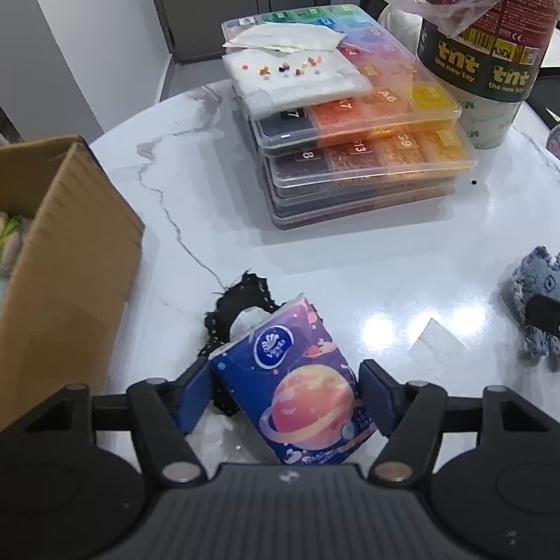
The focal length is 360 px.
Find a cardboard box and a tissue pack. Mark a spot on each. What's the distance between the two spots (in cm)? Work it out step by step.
Cardboard box: at (74, 272), depth ≈ 14.2 cm
Tissue pack: at (287, 375), depth ≈ 15.0 cm
Gap in the image plane ≈ 10.5 cm
Depth gap = 15.0 − 14.2 = 0.8 cm
Total distance = √(gap in the image plane² + depth gap²) = √(10.5² + 0.8²) = 10.5 cm
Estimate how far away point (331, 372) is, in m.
0.15
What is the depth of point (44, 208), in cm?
12.1
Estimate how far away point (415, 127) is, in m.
0.19
